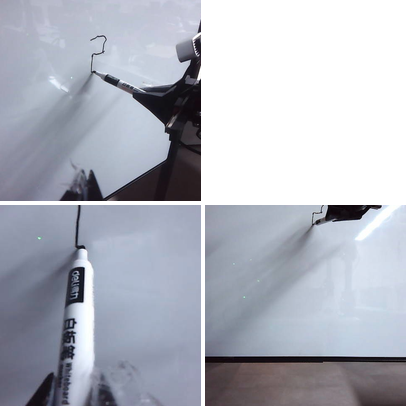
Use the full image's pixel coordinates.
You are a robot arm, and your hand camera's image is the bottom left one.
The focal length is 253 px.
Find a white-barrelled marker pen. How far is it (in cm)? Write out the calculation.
Pixel: (75, 330)
Opposite edges: (63, 330), (93, 334)
Apparent size = √((93 - 63)² + (334 - 330)²) = 30 px
Actual size ≈ 1.3 cm
Depth = focal length × actual size / apparent size = 253 × 1.3 / 30 = 11.0 cm
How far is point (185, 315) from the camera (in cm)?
16.4
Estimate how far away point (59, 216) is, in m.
0.15
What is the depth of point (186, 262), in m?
0.15
